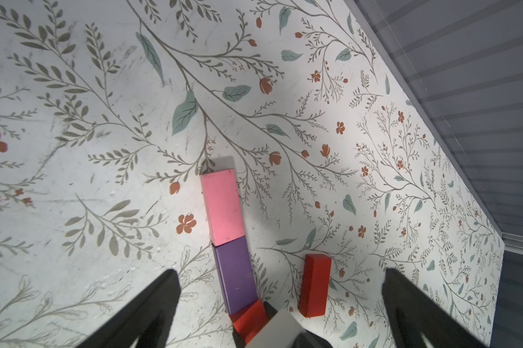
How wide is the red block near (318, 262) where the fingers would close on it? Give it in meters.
0.031 m
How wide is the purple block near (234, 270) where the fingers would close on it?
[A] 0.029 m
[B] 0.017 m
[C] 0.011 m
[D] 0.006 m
A
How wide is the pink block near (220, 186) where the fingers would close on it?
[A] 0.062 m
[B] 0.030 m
B
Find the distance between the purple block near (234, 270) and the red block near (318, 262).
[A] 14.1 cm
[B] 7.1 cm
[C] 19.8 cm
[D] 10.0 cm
D
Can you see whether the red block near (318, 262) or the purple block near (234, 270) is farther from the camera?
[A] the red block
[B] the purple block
A
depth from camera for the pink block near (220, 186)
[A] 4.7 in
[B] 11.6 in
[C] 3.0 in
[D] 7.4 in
D
